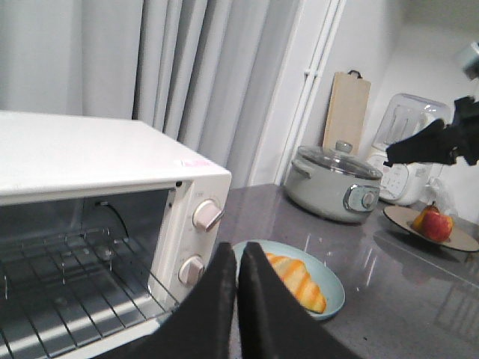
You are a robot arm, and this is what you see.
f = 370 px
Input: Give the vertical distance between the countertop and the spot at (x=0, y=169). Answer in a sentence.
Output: Relative to the countertop, the height of the spot at (x=0, y=169) is 20.9 cm.
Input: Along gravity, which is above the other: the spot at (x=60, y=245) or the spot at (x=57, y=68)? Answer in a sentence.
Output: Of the spot at (x=60, y=245) and the spot at (x=57, y=68), the spot at (x=57, y=68) is higher.
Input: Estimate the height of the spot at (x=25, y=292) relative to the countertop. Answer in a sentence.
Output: Measured up from the countertop, the spot at (x=25, y=292) is at 3.9 cm.
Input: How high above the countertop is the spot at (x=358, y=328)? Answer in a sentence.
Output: The spot at (x=358, y=328) is 0.0 cm above the countertop.
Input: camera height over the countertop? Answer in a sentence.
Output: The lens's height over the countertop is 34.1 cm.
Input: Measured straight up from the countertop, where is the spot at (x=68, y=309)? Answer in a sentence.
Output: The spot at (x=68, y=309) is 4.3 cm above the countertop.
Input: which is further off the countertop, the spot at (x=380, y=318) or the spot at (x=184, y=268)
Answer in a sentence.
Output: Of the spot at (x=380, y=318) and the spot at (x=184, y=268), the spot at (x=184, y=268) is higher.
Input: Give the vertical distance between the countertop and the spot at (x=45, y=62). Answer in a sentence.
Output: Measured up from the countertop, the spot at (x=45, y=62) is at 25.1 cm.
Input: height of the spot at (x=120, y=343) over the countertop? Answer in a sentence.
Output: Measured up from the countertop, the spot at (x=120, y=343) is at 4.1 cm.
